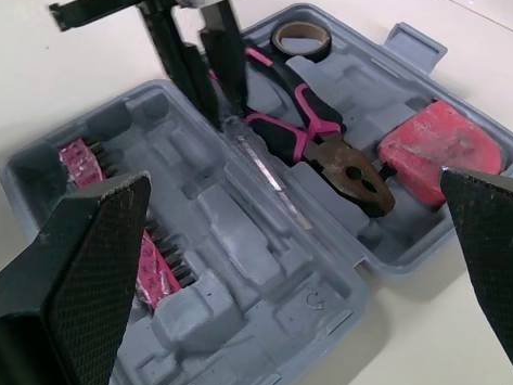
wondering how long the tape roll is
Reply in plain English.
Answer:
close to 4.4 cm
Tell me how far into the scene the tool case sits, measured from the camera. Reply in plain English.
Answer:
Looks like 21.6 cm.
Looking at this photo, what's the depth of the tape roll? Reply in plain English.
Answer:
Roughly 31.7 cm from the viewpoint.
Say how far the tape roll at pixel (294, 39) is from the tool case at pixel (272, 252). Reply in plain English.
Answer:
Best guess: 17.0 cm.
